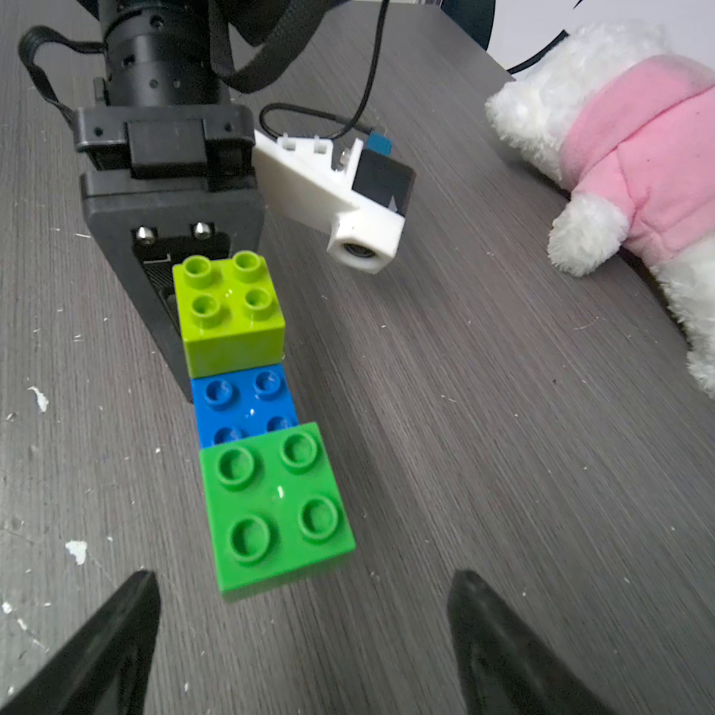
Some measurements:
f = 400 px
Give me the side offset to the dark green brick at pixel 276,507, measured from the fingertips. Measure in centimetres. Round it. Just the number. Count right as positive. -1
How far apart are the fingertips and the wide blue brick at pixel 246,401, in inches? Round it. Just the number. 2
